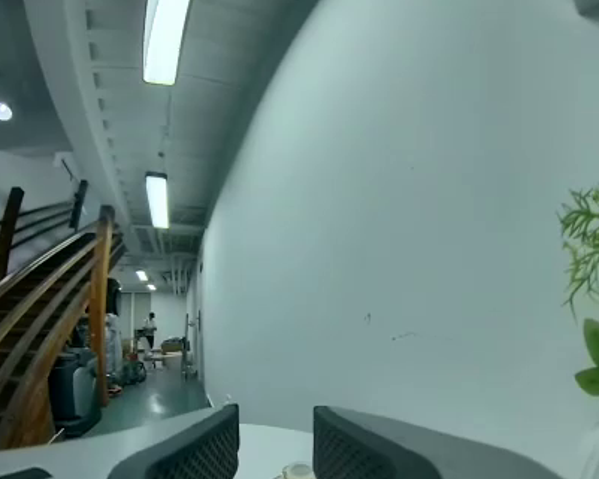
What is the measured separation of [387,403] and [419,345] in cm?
12.3

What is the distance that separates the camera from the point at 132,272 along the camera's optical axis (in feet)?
13.35

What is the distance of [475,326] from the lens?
243mm

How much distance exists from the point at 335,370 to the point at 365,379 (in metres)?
0.10

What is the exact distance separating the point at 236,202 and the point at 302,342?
1.27 metres

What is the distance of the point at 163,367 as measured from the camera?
3930 mm

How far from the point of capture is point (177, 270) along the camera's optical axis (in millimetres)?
4322

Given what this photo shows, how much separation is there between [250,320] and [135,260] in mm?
4452

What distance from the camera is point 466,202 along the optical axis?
29.3 centimetres

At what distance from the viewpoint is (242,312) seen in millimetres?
1197

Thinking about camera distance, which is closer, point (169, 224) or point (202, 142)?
point (202, 142)

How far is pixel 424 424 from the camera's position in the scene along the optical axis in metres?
0.25

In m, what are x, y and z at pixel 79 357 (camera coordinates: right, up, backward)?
(-2.096, -1.008, -1.355)

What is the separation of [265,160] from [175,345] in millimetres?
4562

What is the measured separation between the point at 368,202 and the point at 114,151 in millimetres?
2885

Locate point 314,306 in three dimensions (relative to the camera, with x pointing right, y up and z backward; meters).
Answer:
(0.042, -0.176, -0.577)

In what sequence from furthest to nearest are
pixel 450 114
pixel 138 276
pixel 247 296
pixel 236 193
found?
pixel 138 276
pixel 236 193
pixel 247 296
pixel 450 114

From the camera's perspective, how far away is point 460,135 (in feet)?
1.02

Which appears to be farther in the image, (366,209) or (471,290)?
(366,209)

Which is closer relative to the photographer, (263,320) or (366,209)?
(366,209)

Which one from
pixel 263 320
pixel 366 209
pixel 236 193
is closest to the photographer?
pixel 366 209

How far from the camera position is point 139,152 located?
2211 millimetres

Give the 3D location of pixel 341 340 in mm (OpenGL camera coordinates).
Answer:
(97, -219, -460)
